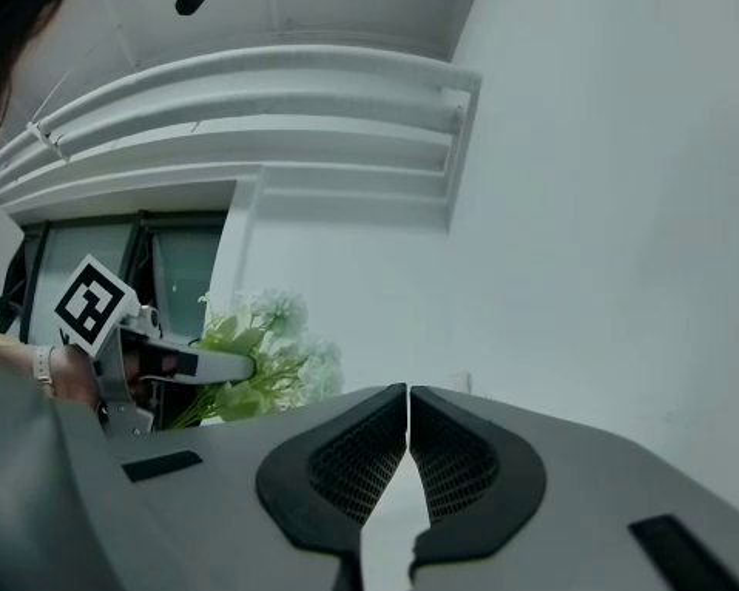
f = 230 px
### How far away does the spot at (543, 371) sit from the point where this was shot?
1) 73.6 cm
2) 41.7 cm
2

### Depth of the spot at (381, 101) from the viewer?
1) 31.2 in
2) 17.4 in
1

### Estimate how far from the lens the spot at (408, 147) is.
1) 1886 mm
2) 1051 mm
2

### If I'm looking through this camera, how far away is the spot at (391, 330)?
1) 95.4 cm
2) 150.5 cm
1

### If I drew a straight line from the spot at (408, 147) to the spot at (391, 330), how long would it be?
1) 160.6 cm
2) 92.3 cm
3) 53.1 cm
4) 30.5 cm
2

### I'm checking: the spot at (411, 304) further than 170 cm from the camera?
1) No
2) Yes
1

